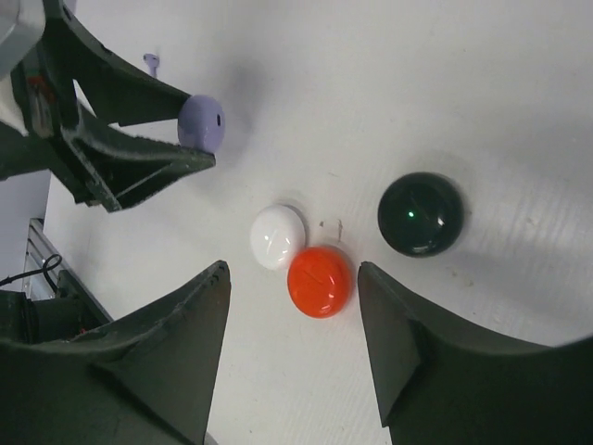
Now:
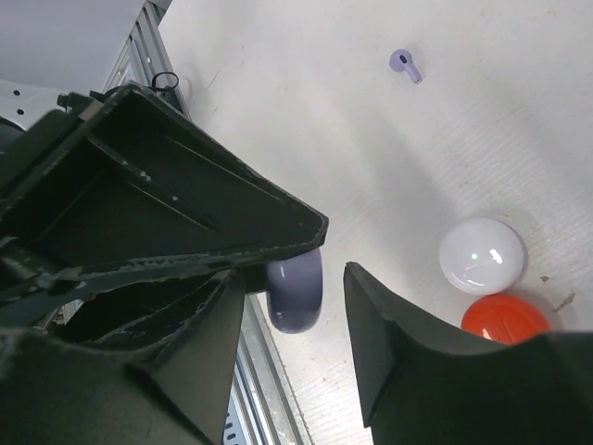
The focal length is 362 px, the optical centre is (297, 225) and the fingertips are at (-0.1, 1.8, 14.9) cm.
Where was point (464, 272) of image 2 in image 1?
[267, 253]
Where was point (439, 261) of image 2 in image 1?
[255, 257]
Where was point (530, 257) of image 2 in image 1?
[307, 215]
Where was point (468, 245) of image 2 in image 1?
[261, 233]
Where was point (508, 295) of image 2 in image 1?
[306, 251]
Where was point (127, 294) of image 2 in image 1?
out of view
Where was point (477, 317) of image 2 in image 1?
[293, 280]
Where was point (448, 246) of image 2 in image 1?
[253, 242]
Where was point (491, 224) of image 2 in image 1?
[268, 210]
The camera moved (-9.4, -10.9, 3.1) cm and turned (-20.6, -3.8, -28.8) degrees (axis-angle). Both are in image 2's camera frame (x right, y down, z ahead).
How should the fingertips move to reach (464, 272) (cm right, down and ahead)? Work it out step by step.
Match in image 1: (267, 253)
Lens distortion: small
With the camera's turn undone = (267, 253) rotated by (20.6, 3.8, 28.8) degrees = (313, 113)
Disparity in y = 113 − 272 = -159 px
Pixels from centre = 113 − 225 = -112 px
Depth = (focal length × move down − pixels from centre × move ahead) ÷ disparity = (362 × (-10.9) − (-112) × 3.1) ÷ (-159) = (-3945.8 − (-347.2)) ÷ (-159) = -3598.6 ÷ (-159) = 22.6 cm
Right of the camera = (x − centre x) × depth ÷ focal length = (464 − 297) × 22.6 ÷ 362 = 10.4 cm
Down from the camera = (y − centre y) × depth ÷ focal length = (272 − 225) × 22.6 ÷ 362 = 2.9 cm
Offset = (right, down, depth) − fingertips = (10.4, 2.9, 22.6) − (-0.1, 1.8, 14.9) = (10.5, 1.1, 7.7) cm
Between the fingers? no
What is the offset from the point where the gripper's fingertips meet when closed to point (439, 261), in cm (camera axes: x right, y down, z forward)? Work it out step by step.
Match in image 1: (255, 257)
Lens distortion: small
With the camera's turn undone = (255, 257) rotated by (20.6, 3.8, 28.8) degrees = (300, 111)
Disparity in y = 111 − 261 = -150 px
Pixels from centre = 111 − 225 = -114 px
Depth = (focal length × move down − pixels from centre × move ahead) ÷ disparity = (362 × (-10.9) − (-114) × 3.1) ÷ (-150) = (-3945.8 − (-353.4)) ÷ (-150) = -3592.4 ÷ (-150) = 23.9 cm
Right of the camera = (x − centre x) × depth ÷ focal length = (439 − 297) × 23.9 ÷ 362 = 9.4 cm
Down from the camera = (y − centre y) × depth ÷ focal length = (261 − 225) × 23.9 ÷ 362 = 2.4 cm
Offset = (right, down, depth) − fingertips = (9.4, 2.4, 23.9) − (-0.1, 1.8, 14.9) = (9.5, 0.6, 9.0) cm
Between the fingers? no
